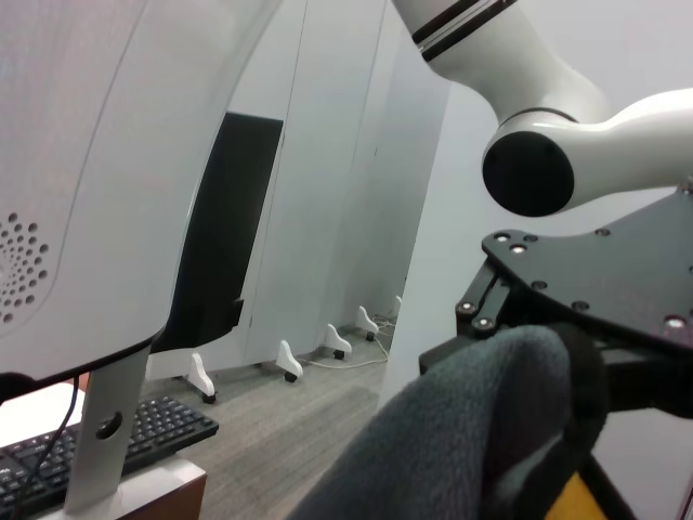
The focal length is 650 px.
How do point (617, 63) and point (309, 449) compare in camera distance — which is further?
point (309, 449)

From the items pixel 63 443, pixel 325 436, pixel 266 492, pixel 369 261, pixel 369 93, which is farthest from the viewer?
pixel 369 261

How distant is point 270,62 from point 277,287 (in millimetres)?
846

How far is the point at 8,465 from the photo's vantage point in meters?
0.78

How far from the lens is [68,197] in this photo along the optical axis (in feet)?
0.80

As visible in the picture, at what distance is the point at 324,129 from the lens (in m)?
2.47

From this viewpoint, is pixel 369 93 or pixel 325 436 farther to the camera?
pixel 369 93

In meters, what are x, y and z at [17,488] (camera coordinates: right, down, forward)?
(-0.383, 0.257, 0.753)

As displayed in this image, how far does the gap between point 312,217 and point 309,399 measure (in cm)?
70.1

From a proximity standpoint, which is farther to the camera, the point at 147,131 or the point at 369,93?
the point at 369,93

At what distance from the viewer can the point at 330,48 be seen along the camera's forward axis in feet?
7.73

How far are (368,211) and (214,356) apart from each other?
1.00 meters

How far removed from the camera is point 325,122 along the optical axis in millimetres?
2465

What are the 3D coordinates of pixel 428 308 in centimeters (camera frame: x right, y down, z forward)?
(9.6, 5.9, 84.6)

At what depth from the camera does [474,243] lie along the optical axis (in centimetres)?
80.2

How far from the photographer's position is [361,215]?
9.515 ft

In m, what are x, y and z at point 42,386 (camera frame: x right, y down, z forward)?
(-0.124, 0.049, 0.264)

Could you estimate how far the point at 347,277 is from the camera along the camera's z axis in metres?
2.97

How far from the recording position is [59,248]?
247mm

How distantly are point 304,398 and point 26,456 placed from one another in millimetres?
1678

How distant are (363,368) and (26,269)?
265.8 cm

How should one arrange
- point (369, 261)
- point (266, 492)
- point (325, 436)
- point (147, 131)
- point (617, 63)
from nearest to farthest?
point (147, 131)
point (617, 63)
point (266, 492)
point (325, 436)
point (369, 261)

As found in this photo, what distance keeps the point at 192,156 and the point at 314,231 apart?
91.58 inches
